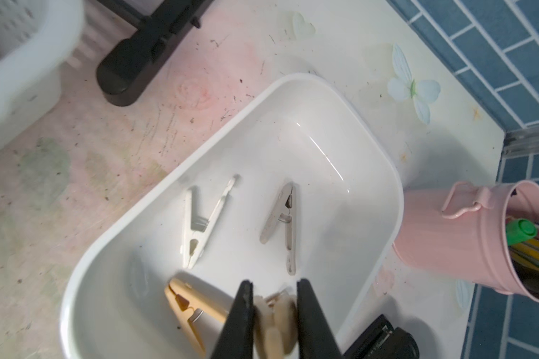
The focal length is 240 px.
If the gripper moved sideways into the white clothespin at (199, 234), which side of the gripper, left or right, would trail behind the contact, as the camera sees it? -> right
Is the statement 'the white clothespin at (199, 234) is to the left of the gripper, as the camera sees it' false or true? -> true
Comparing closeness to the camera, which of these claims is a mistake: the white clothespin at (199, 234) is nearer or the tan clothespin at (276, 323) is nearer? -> the white clothespin is nearer
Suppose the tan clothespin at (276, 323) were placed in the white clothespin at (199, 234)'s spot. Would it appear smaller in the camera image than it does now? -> yes
